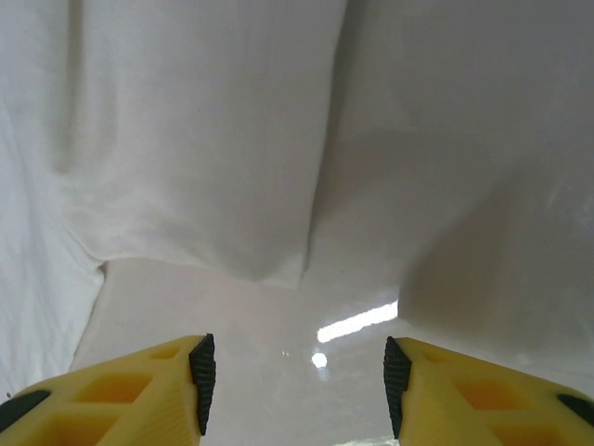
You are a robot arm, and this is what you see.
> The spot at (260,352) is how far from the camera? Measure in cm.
12.4 cm
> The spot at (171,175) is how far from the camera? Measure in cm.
10.8 cm
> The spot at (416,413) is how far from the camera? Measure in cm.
7.1 cm
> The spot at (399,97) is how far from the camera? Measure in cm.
7.6 cm
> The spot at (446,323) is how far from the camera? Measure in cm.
9.2 cm
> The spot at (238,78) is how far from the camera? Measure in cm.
8.8 cm
